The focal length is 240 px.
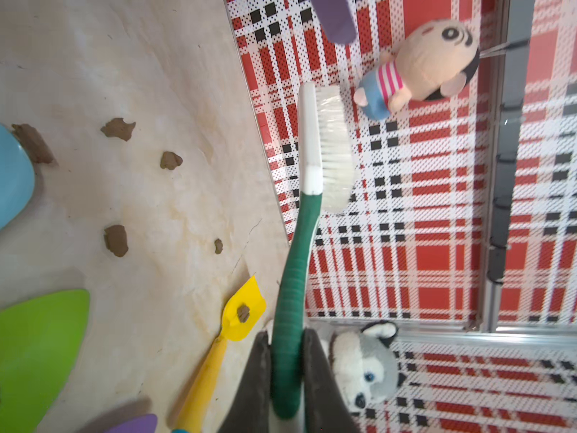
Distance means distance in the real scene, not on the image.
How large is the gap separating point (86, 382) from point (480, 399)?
698mm

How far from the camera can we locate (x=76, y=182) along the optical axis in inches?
7.27

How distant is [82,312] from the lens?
0.166 meters

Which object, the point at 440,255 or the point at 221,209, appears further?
the point at 440,255

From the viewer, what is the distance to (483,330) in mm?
607

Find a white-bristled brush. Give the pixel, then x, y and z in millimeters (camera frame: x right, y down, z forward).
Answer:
(312,150), at (12, -32, 125)

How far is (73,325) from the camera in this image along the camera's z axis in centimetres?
16.1

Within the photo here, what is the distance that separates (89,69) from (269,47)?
0.401m

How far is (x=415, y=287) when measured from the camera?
0.639 meters

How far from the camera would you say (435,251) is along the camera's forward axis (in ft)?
1.928

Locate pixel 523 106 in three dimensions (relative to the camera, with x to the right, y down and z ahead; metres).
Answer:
(0.413, -0.179, 0.429)

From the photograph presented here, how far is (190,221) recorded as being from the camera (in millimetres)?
298

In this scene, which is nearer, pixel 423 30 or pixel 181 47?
pixel 181 47

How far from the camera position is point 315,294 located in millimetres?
739

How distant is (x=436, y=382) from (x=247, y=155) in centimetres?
63.7

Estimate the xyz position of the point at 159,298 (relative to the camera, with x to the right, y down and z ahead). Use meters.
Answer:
(-0.131, 0.078, 0.245)

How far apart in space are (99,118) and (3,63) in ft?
0.194

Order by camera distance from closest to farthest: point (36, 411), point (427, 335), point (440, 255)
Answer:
point (36, 411) → point (440, 255) → point (427, 335)
